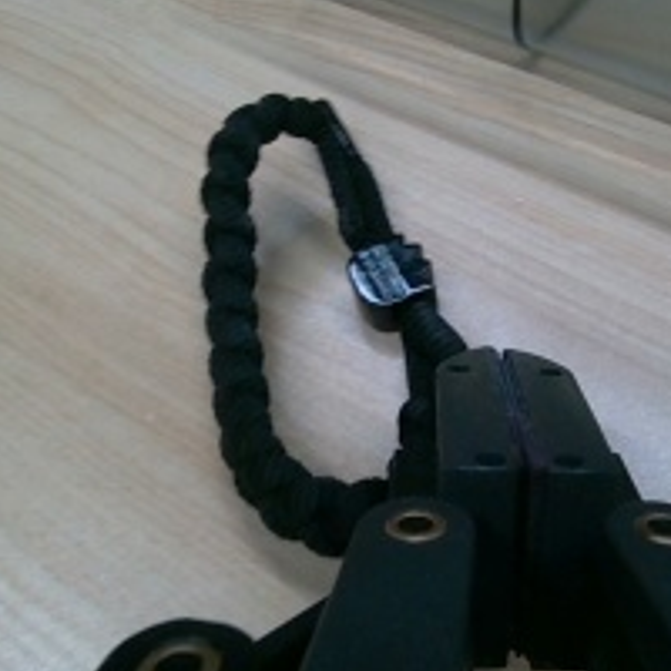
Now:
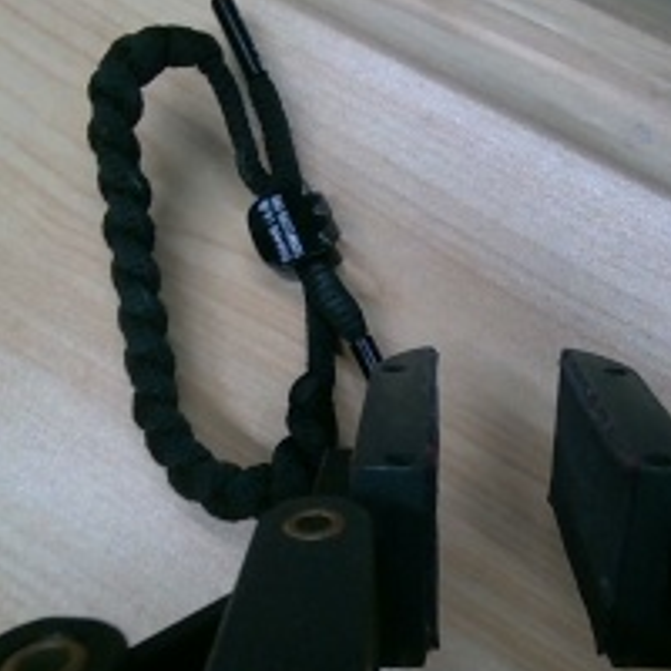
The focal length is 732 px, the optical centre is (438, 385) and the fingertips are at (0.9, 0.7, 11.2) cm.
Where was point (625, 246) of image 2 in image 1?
out of view
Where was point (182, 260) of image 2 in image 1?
[273, 312]
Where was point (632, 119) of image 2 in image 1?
out of view
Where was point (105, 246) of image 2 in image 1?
[199, 296]
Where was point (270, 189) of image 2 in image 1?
[370, 241]
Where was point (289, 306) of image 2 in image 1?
[378, 354]
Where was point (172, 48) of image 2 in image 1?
[291, 111]
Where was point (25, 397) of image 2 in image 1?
[86, 434]
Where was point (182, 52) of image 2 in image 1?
[299, 116]
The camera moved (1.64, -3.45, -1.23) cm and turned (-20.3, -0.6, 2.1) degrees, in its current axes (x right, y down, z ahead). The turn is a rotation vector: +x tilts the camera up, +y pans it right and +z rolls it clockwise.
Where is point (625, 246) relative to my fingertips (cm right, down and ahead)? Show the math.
Match in image 1: out of view, so can't triangulate
Depth by eye ~ 12.6 cm
Right of the camera = (x - centre x) * depth / focal length = (625 - 438) * 12.6 / 732 = 3.2 cm
Down from the camera = (y - centre y) * depth / focal length = (246 - 385) * 12.6 / 732 = -2.4 cm
From the fingertips = (right, down, depth) - fingertips = (3.2, -2.4, 12.6) - (0.9, 0.7, 11.2) = (2.3, -3.1, 1.4) cm
Between the fingers? no
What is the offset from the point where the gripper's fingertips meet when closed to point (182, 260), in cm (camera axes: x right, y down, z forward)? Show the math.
Match in image 1: (273, 312)
Lens distortion: small
With the camera's turn undone = (273, 312) rotated by (20.3, 0.6, -2.1) degrees = (256, 36)
Shift in y = 36 - 260 = -224 px
Pixels from centre = 36 - 385 = -349 px
Depth = (focal length * move down - pixels from centre * move ahead) / shift = (732 * (-3.45) - (-349) * (-1.23)) / (-224) = (-2525.4 - 429.27) / (-224) = -2954.67 / (-224) = 13.2 cm
Right of the camera = (x - centre x) * depth / focal length = (182 - 438) * 13.2 / 732 = -4.6 cm
Down from the camera = (y - centre y) * depth / focal length = (260 - 385) * 13.2 / 732 = -2.3 cm
From the fingertips = (right, down, depth) - fingertips = (-4.6, -2.3, 13.2) - (0.9, 0.7, 11.2) = (-5.5, -3.0, 2.0) cm
Between the fingers? no
